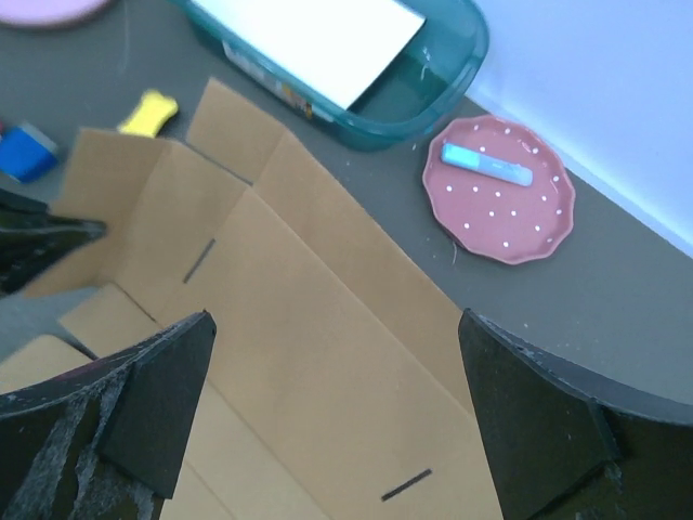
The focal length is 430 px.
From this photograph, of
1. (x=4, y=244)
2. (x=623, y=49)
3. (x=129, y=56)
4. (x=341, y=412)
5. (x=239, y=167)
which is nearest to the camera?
(x=4, y=244)

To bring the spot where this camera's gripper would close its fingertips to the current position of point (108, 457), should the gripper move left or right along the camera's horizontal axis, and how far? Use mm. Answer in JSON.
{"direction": "left", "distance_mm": 43}

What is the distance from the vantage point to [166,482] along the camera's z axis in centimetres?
11.1

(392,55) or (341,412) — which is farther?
(392,55)

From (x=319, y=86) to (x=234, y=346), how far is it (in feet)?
1.018

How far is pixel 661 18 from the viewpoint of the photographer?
1.357ft

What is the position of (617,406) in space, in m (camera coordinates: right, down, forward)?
(0.047, 0.025, 0.073)

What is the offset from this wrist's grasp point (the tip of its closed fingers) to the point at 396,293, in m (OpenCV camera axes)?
(0.040, 0.001, 0.158)

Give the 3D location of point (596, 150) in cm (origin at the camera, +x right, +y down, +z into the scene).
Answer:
(33.0, -15.0, 55.5)

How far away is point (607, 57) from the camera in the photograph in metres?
0.466

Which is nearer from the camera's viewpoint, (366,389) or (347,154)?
(366,389)

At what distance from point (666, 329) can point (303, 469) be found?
466 mm

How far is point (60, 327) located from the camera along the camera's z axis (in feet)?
1.287

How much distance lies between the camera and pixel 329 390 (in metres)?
0.347

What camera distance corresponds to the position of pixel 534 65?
521mm

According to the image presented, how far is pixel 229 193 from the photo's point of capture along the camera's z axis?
12.83 inches

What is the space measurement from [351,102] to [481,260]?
240 mm

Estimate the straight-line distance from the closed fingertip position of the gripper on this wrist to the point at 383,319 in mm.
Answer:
173

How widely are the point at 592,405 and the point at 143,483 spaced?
3.85 inches

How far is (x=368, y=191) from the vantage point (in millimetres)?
498

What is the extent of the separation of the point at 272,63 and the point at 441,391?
1.156 feet

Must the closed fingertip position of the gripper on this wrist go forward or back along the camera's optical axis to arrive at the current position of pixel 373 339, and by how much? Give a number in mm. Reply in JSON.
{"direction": "forward", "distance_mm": 175}

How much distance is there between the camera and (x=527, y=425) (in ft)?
0.316

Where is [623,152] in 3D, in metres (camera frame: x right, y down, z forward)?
(0.353, -0.142, 0.535)

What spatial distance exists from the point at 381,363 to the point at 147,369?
0.797ft

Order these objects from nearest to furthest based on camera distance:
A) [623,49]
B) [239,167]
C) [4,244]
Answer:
[4,244] < [239,167] < [623,49]
